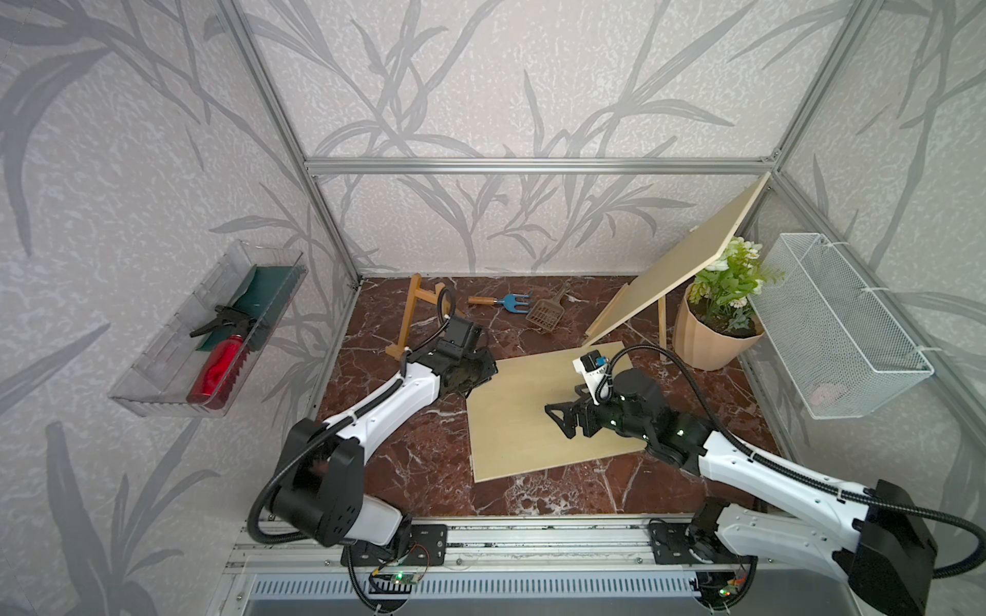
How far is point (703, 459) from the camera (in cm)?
53.8
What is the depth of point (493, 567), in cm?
73.3
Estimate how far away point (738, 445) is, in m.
0.529
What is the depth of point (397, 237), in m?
1.156
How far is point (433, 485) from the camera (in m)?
0.826
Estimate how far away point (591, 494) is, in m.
0.815
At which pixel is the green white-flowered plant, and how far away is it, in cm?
(728, 286), 84.0 cm
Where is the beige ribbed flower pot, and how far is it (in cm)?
(708, 334), 86.9 cm
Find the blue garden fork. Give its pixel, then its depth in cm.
(510, 301), 116.0 cm
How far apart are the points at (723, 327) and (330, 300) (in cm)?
110.3
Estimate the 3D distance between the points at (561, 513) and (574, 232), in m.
0.757
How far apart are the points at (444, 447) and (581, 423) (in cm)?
36.4
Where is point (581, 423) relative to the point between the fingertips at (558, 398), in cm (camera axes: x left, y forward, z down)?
-3.1, -8.7, 2.5
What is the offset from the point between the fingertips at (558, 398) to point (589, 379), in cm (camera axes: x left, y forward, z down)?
-4.7, -8.0, -5.4
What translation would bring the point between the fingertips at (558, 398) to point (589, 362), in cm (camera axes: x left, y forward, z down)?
-4.5, -9.6, -8.6
